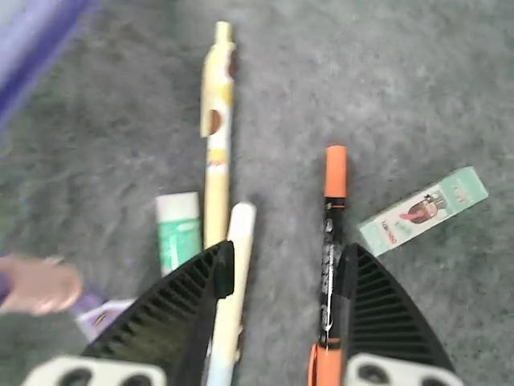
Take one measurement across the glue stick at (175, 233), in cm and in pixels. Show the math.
Physical size ~ 2.1 cm
Endpoints: (157, 235), (200, 231)
Size in the image = sqrt((200 - 157)**2 + (235 - 231)**2) = 43 px
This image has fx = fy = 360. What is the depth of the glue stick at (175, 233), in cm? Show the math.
Distance from the camera = focal length * physical size / size in the image = 360 * 2.1 / 43 = 17.6 cm
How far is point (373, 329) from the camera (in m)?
0.09
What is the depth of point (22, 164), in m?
0.20
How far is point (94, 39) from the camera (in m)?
0.20
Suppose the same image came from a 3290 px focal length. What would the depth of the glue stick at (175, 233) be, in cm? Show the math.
Distance from the camera = focal length * physical size / size in the image = 3290 * 2.1 / 43 = 160.7 cm
